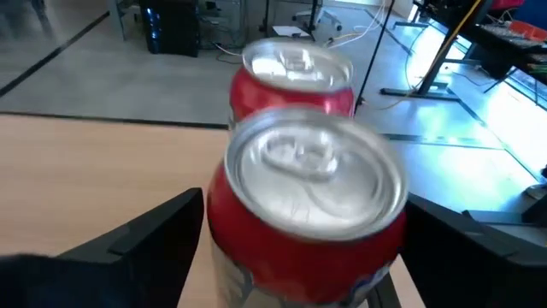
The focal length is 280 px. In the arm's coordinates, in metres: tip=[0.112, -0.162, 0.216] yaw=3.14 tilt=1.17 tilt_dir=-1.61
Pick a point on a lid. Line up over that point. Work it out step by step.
Lid: pixel (314, 170)
Spot straight below the gripper: (298, 199)
Gap right in the picture ≈ 0.000 m
Gap up in the picture ≈ -0.011 m (measured in the arm's xy plane; from this camera angle, the point appears above the landing spot)
Picture right, in the arm's axes = (cos(yaw), sin(yaw)) = (cos(3.14), sin(3.14)) = (-1.000, 0.002)
Picture up, in the arm's axes = (-sin(yaw), cos(yaw)) = (-0.002, -1.000)
Move = gap right × picture right + gap up × picture up = 0.000 × (-1.000, 0.002) + (-0.011) × (-0.002, -1.000) = (0.000, 0.011) m
Goal = tip + move = (0.112, -0.162) + (0.000, 0.011) = (0.112, -0.151) m
Length of the move = √(0.000² + 0.011²) = 0.011 m
Lined up before the move (within 0.02 m)? 0.011 < 0.02, so yes
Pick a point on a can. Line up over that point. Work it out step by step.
Can: pixel (306, 196)
Spot straight below the gripper: (298, 199)
Gap right in the picture ≈ -0.003 m
Gap up in the picture ≈ -0.019 m
Picture right, in the arm's axes = (cos(yaw), sin(yaw)) = (cos(3.14), sin(3.14)) = (-1.000, 0.002)
Picture up, in the arm's axes = (-sin(yaw), cos(yaw)) = (-0.002, -1.000)
Move = gap right × picture right + gap up × picture up = -0.003 × (-1.000, 0.002) + (-0.019) × (-0.002, -1.000) = (0.003, 0.019) m
Goal = tip + move = (0.112, -0.162) + (0.003, 0.019) = (0.115, -0.143) m
Length of the move = √(0.003² + 0.019²) = 0.019 m
Lined up before the move (within 0.02 m)? 0.019 < 0.02, so yes
